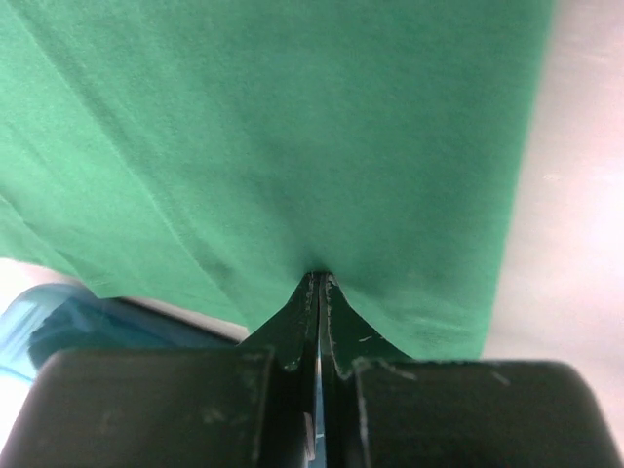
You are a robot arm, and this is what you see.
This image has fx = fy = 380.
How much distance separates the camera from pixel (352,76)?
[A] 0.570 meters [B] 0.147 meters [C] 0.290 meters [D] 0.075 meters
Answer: [D]
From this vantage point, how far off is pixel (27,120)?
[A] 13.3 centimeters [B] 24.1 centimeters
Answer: [A]
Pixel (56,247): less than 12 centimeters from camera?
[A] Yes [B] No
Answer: [B]
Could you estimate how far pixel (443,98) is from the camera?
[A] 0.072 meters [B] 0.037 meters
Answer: [A]
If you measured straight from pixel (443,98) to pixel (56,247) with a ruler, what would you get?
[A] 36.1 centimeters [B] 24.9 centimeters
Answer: [B]
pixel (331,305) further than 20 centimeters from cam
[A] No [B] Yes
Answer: [A]
